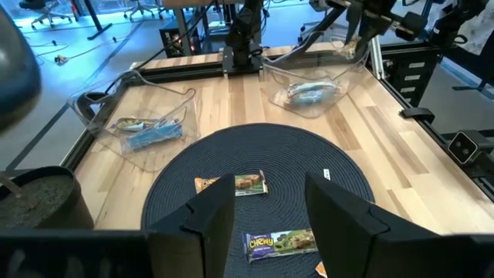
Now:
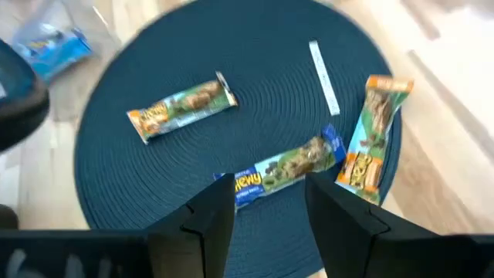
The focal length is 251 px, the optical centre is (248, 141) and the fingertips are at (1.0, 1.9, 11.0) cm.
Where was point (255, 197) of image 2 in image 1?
[266, 254]
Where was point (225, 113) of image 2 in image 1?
[258, 196]
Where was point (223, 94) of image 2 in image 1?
[261, 184]
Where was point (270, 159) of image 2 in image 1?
[282, 232]
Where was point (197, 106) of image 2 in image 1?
[242, 187]
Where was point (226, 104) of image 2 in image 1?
[261, 191]
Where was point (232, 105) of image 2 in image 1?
[264, 192]
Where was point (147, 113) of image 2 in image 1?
[208, 181]
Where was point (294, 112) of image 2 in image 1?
[305, 208]
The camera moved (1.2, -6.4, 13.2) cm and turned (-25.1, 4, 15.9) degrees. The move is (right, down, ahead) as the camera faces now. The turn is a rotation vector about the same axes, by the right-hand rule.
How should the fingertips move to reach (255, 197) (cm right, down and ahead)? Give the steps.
In image 1: (266, 254)
Lens distortion: small
Corrected for the turn = (266, 254) rotated by (25.1, -4, -15.9) degrees = (261, 132)
Disparity in y = 132 - 197 = -65 px
Pixels from centre = 132 - 141 = -9 px
Depth = (focal length * move down - pixels from centre * move ahead) / disparity = (251 * (-6.4) - (-9) * 13.2) / (-65) = (-1606.4 - (-118.8)) / (-65) = -1487.6 / (-65) = 22.9 cm
Right of the camera = (x - centre x) * depth / focal length = (255 - 248) * 22.9 / 251 = 0.6 cm
Down from the camera = (y - centre y) * depth / focal length = (197 - 141) * 22.9 / 251 = 5.1 cm
Offset = (right, down, depth) - fingertips = (0.6, 5.1, 22.9) - (1.0, 1.9, 11.0) = (-0.4, 3.2, 11.9) cm
Would the fingertips close on that exact spot? no
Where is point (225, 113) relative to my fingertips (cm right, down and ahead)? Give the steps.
In image 1: (258, 196)
Lens distortion: small
Corrected for the turn = (258, 196) rotated by (25.1, -4, -15.9) degrees = (240, 83)
Disparity in y = 83 - 113 = -30 px
Pixels from centre = 83 - 141 = -58 px
Depth = (focal length * move down - pixels from centre * move ahead) / disparity = (251 * (-6.4) - (-58) * 13.2) / (-30) = (-1606.4 - (-765.6)) / (-30) = -840.8 / (-30) = 28.0 cm
Right of the camera = (x - centre x) * depth / focal length = (225 - 248) * 28.0 / 251 = -2.6 cm
Down from the camera = (y - centre y) * depth / focal length = (113 - 141) * 28.0 / 251 = -3.1 cm
Offset = (right, down, depth) - fingertips = (-2.6, -3.1, 28.0) - (1.0, 1.9, 11.0) = (-3.6, -5.0, 17.0) cm
Would the fingertips close on that exact spot? no
